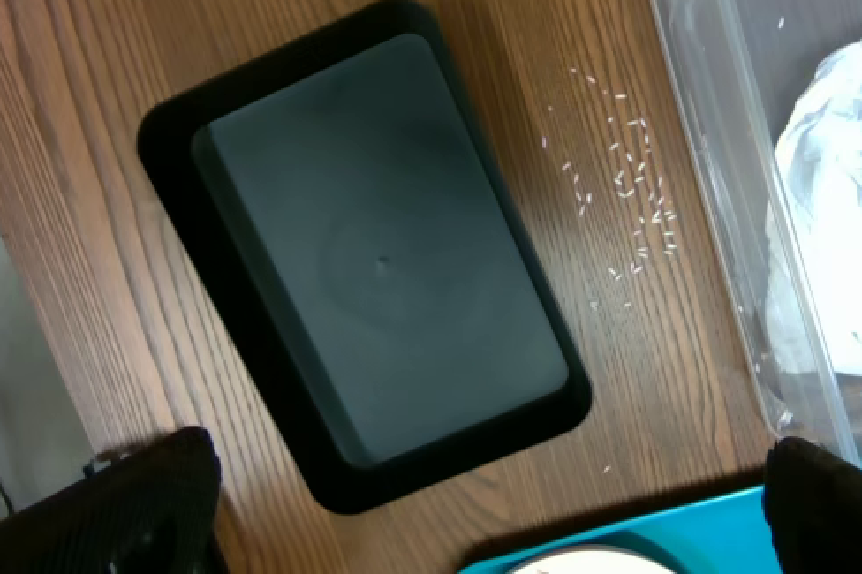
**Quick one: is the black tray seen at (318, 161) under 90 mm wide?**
no

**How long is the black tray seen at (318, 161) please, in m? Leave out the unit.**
0.285

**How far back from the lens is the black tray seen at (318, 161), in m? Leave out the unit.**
0.364

